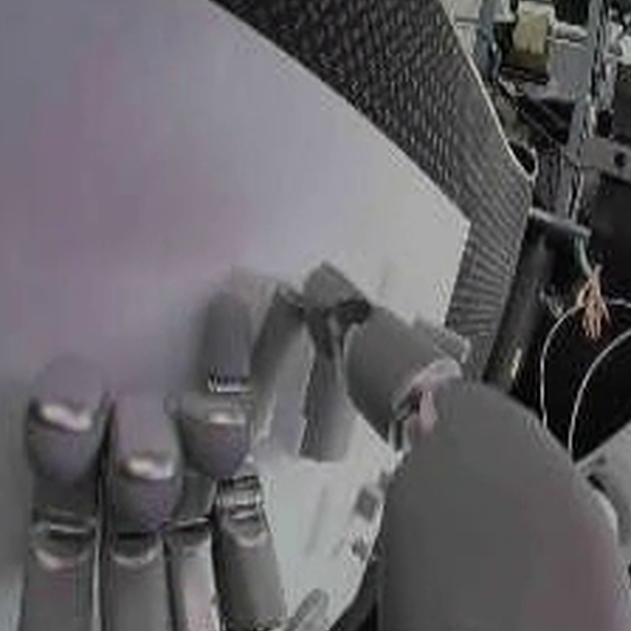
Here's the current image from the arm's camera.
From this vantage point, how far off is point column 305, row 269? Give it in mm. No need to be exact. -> 164 mm
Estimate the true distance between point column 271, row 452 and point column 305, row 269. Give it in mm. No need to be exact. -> 73 mm
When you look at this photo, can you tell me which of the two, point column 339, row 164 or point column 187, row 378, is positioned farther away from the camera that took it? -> point column 339, row 164
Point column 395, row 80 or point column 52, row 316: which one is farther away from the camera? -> point column 395, row 80
